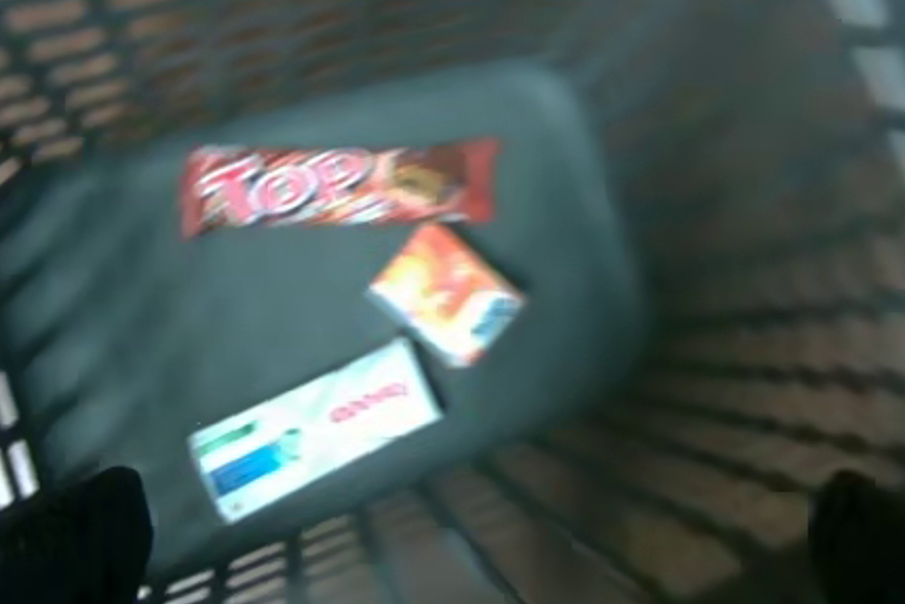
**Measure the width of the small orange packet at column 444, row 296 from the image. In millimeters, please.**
around 76 mm

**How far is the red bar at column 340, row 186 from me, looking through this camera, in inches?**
around 15.6 in

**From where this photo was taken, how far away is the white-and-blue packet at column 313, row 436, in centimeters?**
around 37.2 cm

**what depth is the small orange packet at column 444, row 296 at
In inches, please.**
around 15.5 in

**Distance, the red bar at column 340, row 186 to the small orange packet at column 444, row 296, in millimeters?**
around 87 mm

